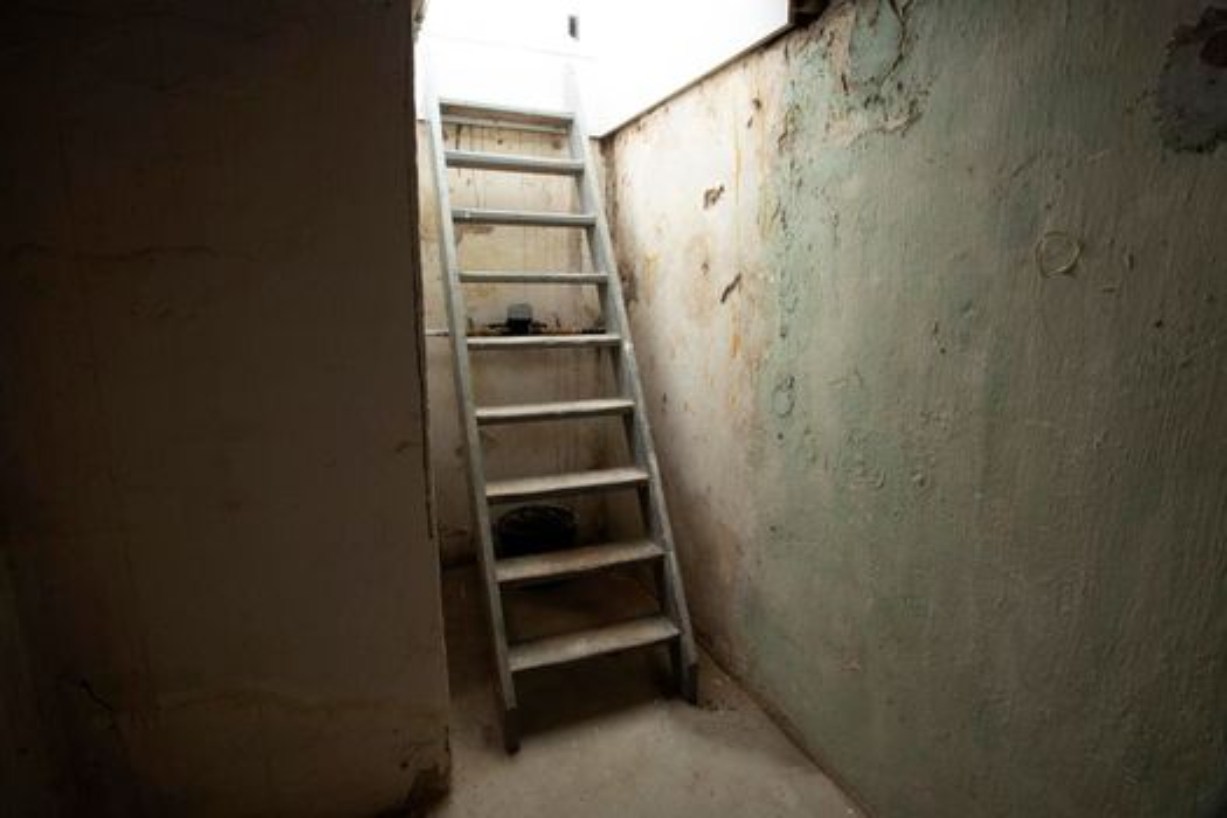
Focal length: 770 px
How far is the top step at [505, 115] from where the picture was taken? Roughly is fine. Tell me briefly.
Roughly 9 ft.
